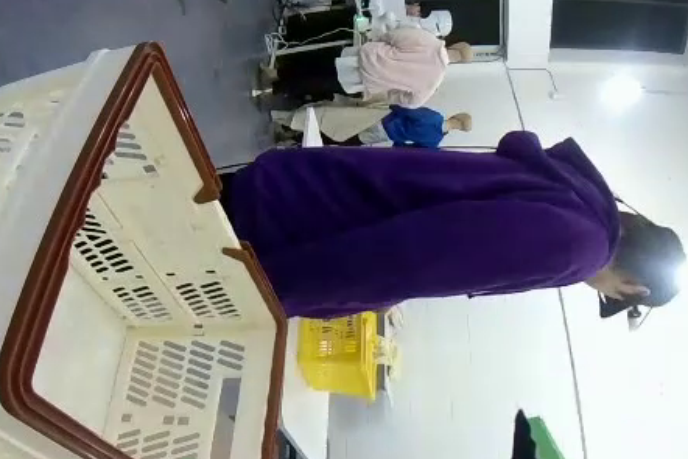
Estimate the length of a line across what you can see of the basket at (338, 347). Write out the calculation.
True size ≈ 22.2 cm
Edges: (297, 354), (374, 356)
Size in pixels = √((374 - 297)² + (356 - 354)²) = 77 px
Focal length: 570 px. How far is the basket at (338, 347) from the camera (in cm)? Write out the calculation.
Distance from the camera = focal length × true size / size in pixels = 570 × 22.2 / 77 = 164.3 cm
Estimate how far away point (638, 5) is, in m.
4.543
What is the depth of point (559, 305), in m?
4.906
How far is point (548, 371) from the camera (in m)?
4.733
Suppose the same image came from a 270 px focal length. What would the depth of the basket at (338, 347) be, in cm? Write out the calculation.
Distance from the camera = focal length × true size / size in pixels = 270 × 22.2 / 77 = 77.8 cm
